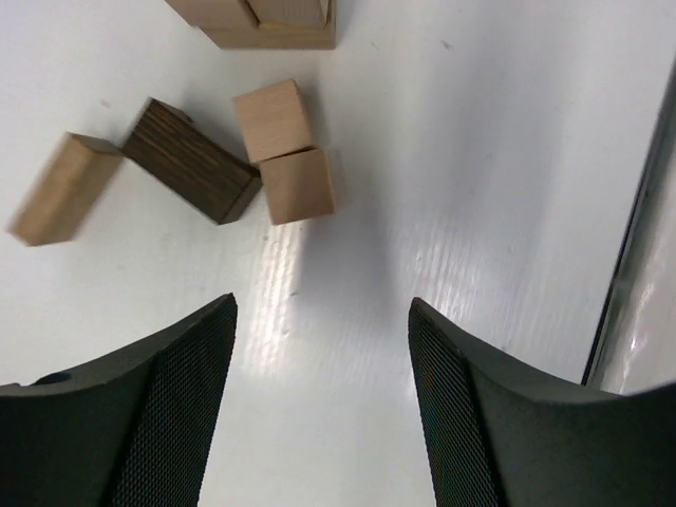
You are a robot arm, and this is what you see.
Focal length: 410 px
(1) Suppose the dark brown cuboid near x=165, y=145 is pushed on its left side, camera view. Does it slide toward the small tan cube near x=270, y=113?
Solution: yes
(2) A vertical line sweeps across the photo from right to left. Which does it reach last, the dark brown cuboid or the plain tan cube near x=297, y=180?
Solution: the dark brown cuboid
